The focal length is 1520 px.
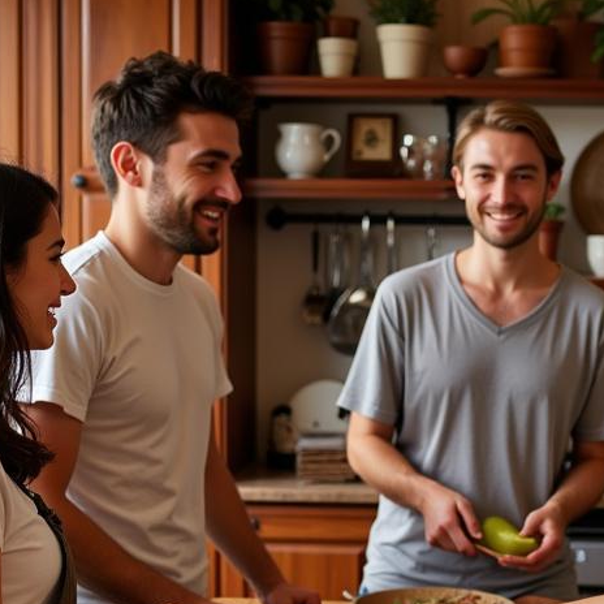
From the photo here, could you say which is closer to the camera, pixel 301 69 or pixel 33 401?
pixel 33 401

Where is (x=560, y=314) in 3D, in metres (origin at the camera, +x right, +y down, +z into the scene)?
(0.50, 0.02, 2.92)

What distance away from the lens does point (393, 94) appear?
4448mm

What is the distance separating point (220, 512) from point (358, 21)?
222cm

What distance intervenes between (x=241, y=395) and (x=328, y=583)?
2.45 ft

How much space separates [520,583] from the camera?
279 centimetres

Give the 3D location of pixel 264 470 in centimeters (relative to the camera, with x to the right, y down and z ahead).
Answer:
(-11, 50, 451)

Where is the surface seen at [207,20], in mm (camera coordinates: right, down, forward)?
(-255, -772, 4299)

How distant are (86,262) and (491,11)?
2.34 m

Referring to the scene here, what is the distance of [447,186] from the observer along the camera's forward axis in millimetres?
4364

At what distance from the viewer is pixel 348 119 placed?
4728 mm

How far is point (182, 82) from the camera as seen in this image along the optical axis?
2663 millimetres

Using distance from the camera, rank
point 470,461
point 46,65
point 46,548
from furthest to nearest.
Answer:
1. point 46,65
2. point 470,461
3. point 46,548

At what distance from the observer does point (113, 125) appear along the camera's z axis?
2.69m

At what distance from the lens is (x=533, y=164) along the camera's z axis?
9.25 ft

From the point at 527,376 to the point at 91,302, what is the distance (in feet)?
2.85

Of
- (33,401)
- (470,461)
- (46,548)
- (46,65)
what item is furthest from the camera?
(46,65)

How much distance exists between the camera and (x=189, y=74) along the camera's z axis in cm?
268

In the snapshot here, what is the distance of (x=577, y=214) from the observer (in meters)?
4.63

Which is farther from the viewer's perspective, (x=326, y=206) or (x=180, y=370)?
(x=326, y=206)

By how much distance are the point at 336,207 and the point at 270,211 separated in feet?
0.67

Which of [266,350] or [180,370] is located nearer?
[180,370]

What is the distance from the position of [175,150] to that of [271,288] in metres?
2.18
